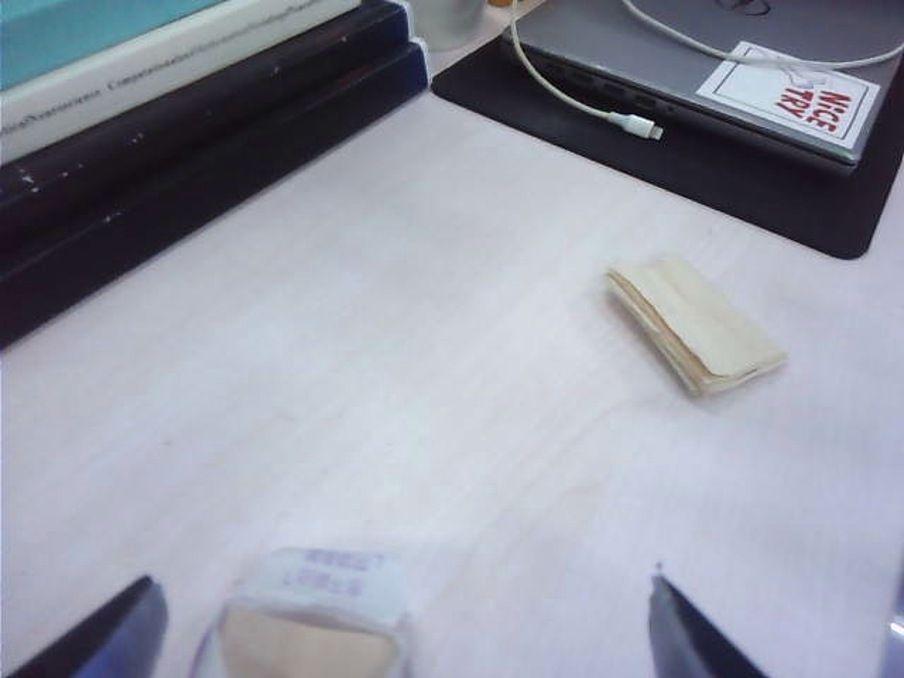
(1) At what distance from the camera does the grey laptop seen at x=664, y=58 appear?
(A) 226 mm
(B) 406 mm
Solution: B
(2) Is the gap between the fingertips and the white sticker seen at x=787, y=95 smaller than 200 mm?
(A) No
(B) Yes
Solution: A
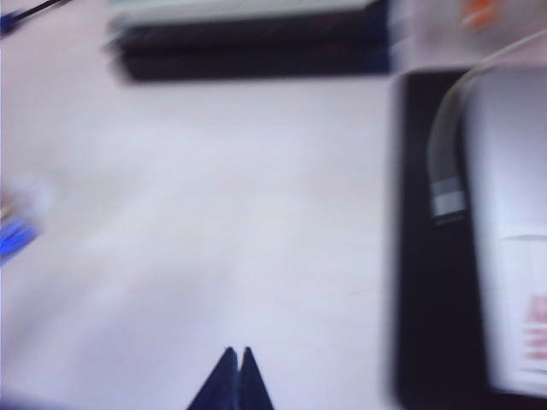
(3) At what distance from the camera does the grey laptop seen at x=513, y=231 appear?
(A) 141 mm
(B) 241 mm
Solution: B
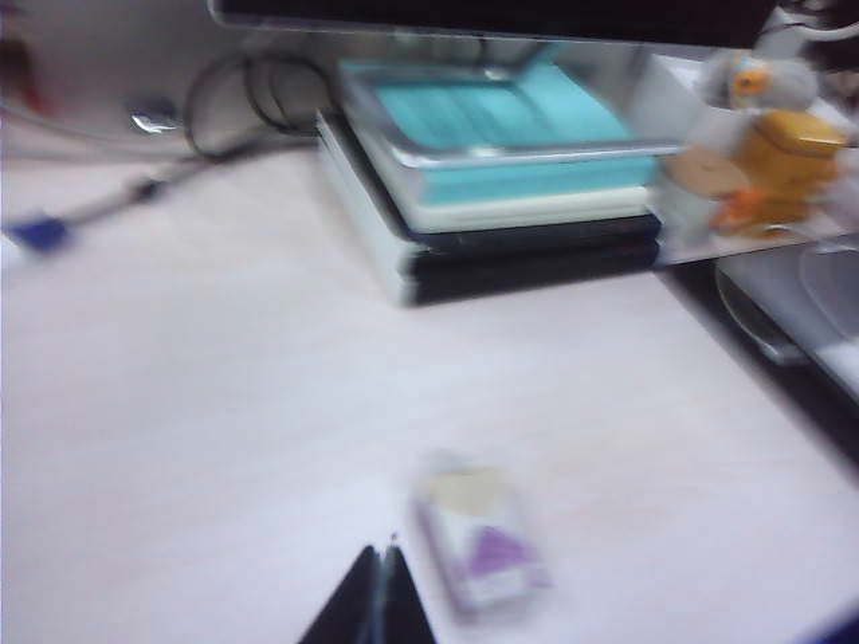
(4) At what distance from the camera does the packet seen at x=482, y=538 appear?
(A) 230 mm
(B) 795 mm
(C) 526 mm
(D) 348 mm
Solution: D
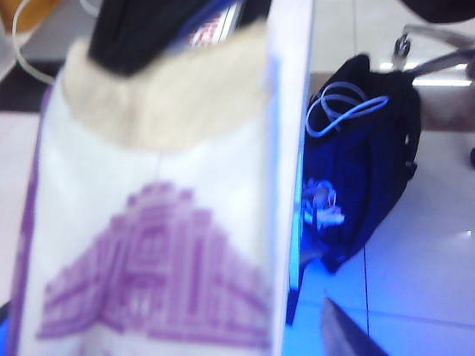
(5) At what distance from the camera does the tissue seen at x=168, y=97 appear?
(A) 74 mm
(B) 141 mm
(C) 269 mm
Solution: A
